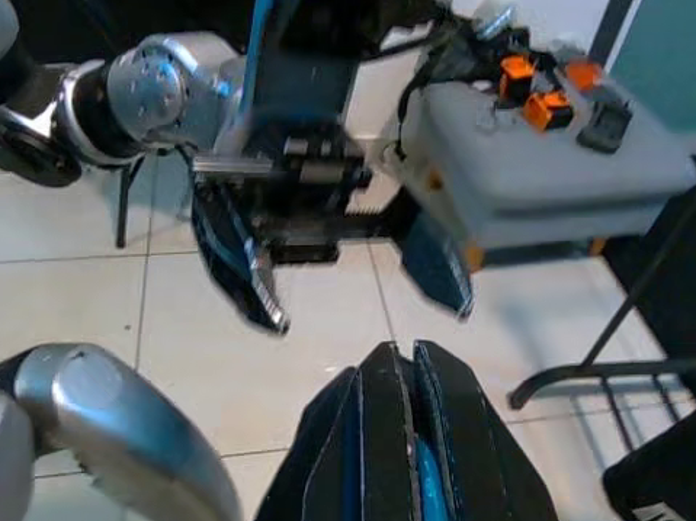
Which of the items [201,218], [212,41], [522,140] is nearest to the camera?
[201,218]

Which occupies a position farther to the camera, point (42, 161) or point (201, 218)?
point (42, 161)

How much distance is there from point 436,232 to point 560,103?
38.38 inches

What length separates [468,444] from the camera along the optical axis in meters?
0.076

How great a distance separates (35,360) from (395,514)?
41.5 centimetres

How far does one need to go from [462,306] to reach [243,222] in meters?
0.092

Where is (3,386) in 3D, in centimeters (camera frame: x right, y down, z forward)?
(-23.1, 8.5, 39.3)

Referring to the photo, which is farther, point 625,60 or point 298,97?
point 625,60

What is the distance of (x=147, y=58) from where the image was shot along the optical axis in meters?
0.341

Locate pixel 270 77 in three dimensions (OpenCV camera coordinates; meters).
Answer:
(-0.031, -0.074, 0.240)

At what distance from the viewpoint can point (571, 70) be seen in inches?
48.13

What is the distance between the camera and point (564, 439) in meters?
1.104

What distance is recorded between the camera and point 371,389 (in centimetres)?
8.5

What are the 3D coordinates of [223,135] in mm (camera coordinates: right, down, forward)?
(-58, -58, 275)

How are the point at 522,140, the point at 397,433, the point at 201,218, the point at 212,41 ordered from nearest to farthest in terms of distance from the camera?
1. the point at 397,433
2. the point at 201,218
3. the point at 212,41
4. the point at 522,140

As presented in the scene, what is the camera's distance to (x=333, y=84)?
252 mm

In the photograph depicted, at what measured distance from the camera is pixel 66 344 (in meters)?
0.426

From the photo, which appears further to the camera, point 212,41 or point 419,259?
point 212,41

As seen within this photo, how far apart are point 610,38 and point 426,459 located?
57.09 inches

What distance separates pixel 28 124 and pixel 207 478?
321mm

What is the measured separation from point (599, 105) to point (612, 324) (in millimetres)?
451

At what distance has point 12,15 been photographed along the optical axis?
13.77 inches

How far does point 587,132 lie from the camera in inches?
42.96
